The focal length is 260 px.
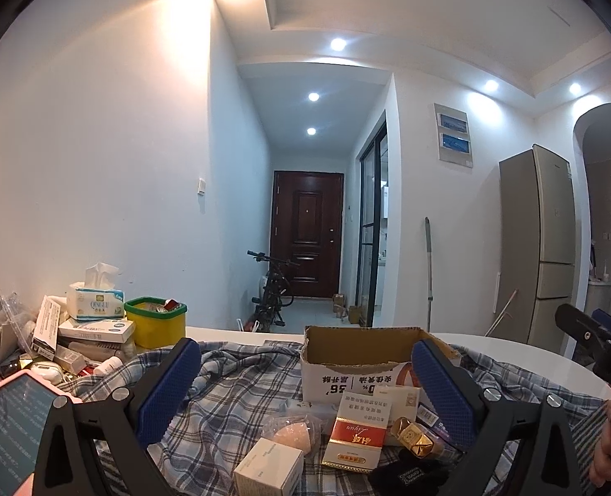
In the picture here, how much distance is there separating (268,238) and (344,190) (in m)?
1.51

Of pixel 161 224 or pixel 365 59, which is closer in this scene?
pixel 161 224

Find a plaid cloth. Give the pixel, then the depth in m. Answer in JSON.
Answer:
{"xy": [232, 384], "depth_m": 0.354}

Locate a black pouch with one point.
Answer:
[410, 477]

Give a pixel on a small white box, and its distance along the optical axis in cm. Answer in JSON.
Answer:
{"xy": [269, 475], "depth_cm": 14.0}

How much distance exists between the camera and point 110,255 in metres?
0.65

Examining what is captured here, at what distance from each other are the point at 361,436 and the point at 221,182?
5.925 ft

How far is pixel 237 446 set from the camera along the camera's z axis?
0.21 metres

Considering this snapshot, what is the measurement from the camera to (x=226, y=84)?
59.89 inches

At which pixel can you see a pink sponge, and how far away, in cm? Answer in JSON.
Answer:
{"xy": [294, 431], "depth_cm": 20.8}

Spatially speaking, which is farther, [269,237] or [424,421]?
[269,237]

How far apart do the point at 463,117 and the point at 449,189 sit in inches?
27.50

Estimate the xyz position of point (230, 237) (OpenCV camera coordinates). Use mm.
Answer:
(-620, -94, 2050)

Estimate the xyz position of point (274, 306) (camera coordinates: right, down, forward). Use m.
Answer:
(-0.322, 0.605, 2.612)

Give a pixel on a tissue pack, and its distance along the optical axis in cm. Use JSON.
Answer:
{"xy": [95, 303], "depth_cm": 38.5}

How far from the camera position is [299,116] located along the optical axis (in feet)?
9.01

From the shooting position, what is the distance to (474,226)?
161.2cm

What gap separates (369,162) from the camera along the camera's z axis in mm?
2929

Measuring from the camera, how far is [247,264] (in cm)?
268.4

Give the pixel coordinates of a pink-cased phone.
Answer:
[8,434]

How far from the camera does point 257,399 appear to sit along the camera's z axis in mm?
323

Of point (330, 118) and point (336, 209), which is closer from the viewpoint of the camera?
point (330, 118)

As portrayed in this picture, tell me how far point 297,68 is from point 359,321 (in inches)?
110.75
